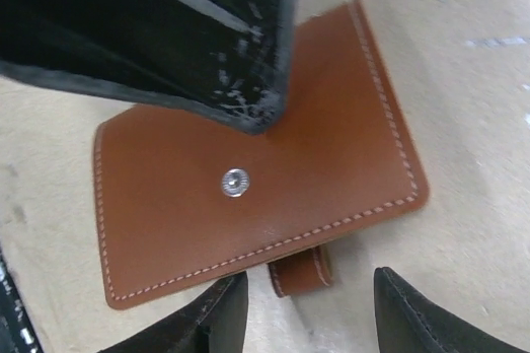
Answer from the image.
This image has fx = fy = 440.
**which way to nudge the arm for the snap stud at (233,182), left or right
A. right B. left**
B. left

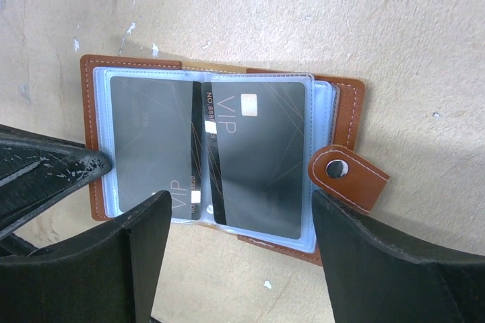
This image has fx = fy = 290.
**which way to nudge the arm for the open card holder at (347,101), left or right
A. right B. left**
A. right

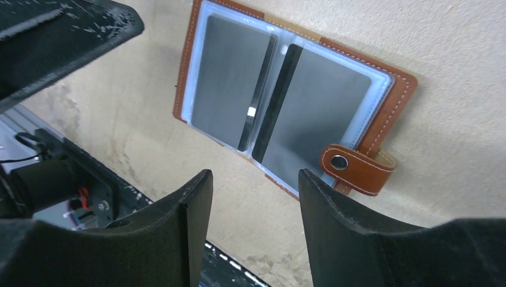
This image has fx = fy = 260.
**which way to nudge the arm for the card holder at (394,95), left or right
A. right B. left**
A. right

